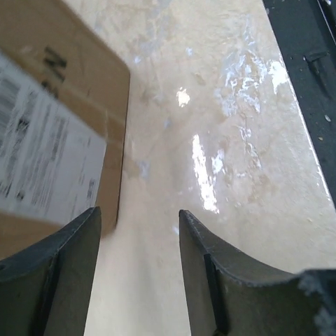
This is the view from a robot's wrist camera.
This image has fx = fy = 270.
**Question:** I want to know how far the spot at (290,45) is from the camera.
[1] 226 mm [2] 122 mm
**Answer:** 1

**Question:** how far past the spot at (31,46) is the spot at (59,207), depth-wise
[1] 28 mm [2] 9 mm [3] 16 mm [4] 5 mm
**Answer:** 1

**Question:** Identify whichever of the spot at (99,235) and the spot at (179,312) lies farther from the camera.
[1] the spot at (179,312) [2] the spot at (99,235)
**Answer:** 1

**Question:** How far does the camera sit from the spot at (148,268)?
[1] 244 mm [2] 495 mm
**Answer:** 1

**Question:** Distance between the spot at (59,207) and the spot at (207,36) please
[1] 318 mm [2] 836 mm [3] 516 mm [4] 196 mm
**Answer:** 4

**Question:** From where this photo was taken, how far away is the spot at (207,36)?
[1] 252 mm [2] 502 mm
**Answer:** 1

